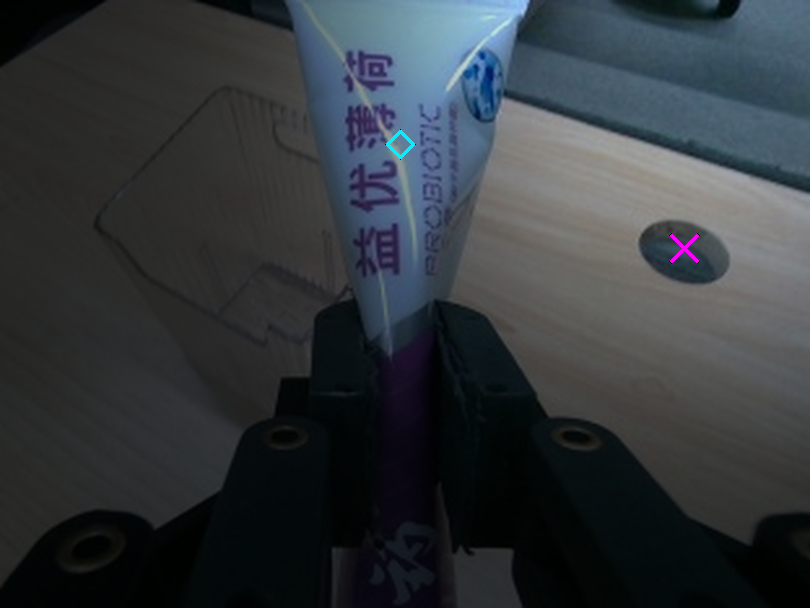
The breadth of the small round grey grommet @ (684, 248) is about 2.0 inches.
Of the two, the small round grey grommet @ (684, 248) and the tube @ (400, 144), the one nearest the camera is the tube.
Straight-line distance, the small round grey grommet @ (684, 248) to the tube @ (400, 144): 12.3 inches.
